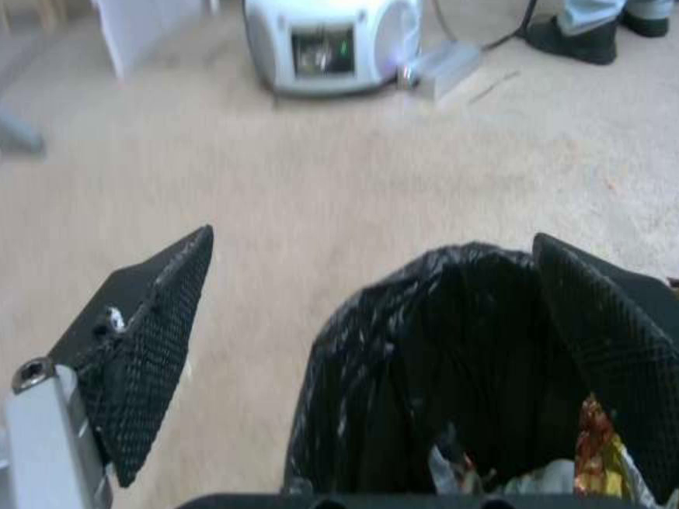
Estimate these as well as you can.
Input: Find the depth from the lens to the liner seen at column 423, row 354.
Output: 29 centimeters.
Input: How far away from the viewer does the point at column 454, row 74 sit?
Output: 106 centimeters.
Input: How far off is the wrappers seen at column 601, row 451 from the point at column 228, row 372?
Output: 46 centimeters.
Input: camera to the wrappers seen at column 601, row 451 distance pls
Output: 24 centimeters.
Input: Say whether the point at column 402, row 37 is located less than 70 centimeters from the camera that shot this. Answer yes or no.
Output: No.
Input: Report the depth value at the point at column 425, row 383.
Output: 30 centimeters.
